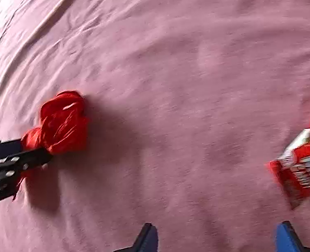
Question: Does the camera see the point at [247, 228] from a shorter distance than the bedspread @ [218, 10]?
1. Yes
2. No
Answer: 1. Yes

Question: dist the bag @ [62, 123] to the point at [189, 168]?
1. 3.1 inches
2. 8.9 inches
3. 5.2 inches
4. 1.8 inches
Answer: 3. 5.2 inches

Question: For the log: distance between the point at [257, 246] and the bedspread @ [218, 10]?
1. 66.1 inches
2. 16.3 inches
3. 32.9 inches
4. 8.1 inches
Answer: 4. 8.1 inches

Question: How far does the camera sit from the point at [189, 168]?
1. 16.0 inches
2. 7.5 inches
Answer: 2. 7.5 inches

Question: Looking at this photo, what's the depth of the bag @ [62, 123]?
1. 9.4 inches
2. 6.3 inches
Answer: 1. 9.4 inches

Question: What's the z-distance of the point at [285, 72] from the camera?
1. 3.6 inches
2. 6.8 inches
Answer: 2. 6.8 inches

